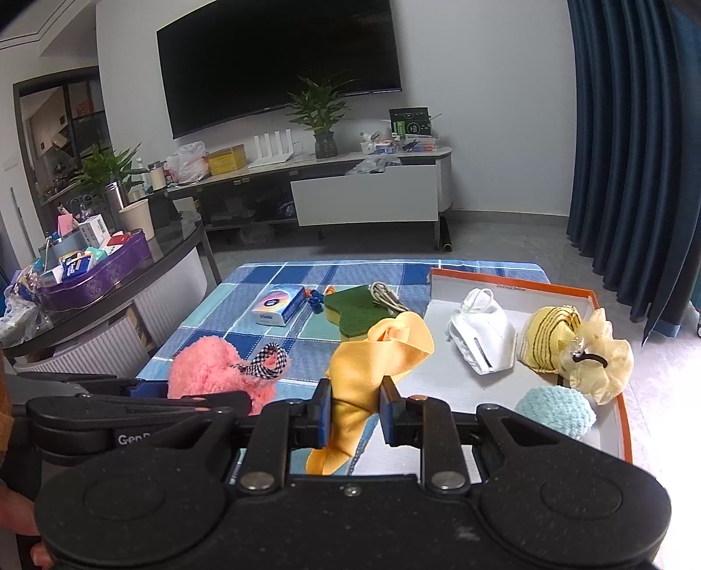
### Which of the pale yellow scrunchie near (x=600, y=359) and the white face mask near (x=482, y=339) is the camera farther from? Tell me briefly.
Looks like the white face mask.

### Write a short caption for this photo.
Gripper holding a yellow cloth in a living room

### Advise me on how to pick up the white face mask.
Pinch it gently by an edge or ear loop

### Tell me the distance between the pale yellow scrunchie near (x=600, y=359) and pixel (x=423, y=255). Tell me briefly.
They're about 1.27 metres apart.

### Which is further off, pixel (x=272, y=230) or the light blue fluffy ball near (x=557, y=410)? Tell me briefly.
I'd go with pixel (x=272, y=230).

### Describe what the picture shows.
A black gripper holds a yellow cloth over a table with a blue checked cover, where soft items, a small box and an orange-rimmed tray are laid out in a living room with a wall-mounted TV.

